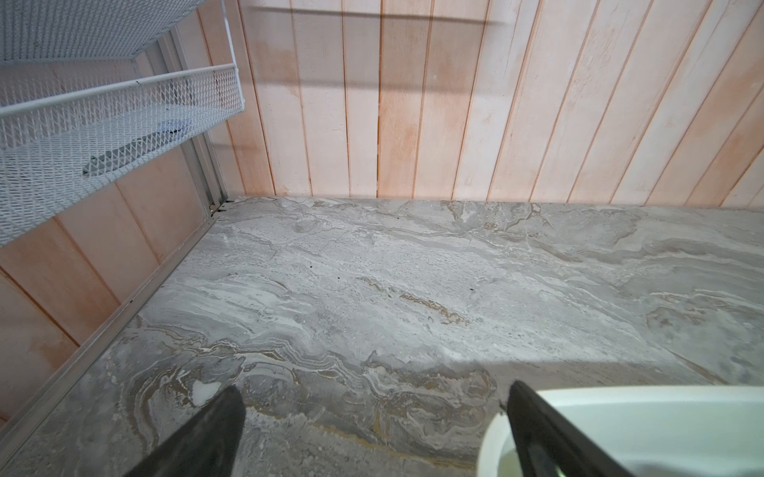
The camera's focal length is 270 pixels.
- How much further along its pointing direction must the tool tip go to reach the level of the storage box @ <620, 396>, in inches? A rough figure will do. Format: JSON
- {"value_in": 1}
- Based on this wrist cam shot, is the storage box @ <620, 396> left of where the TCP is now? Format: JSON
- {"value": false}
